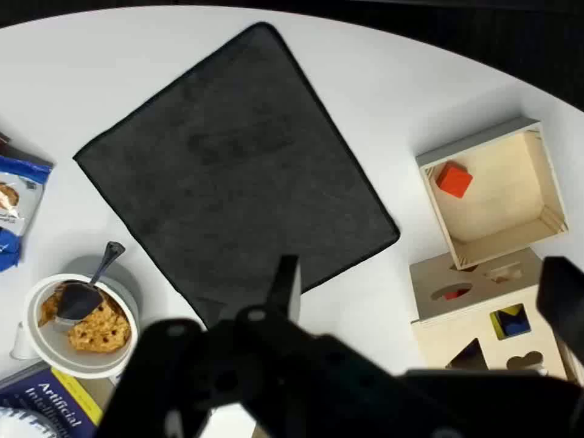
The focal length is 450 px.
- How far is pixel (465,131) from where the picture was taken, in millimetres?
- 513 millimetres
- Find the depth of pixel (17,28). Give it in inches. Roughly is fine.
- 22 inches
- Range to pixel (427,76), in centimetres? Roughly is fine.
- 50 centimetres
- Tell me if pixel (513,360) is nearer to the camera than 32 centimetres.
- no
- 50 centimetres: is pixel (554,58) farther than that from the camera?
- yes
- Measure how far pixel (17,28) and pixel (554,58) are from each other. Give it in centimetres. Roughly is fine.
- 110 centimetres
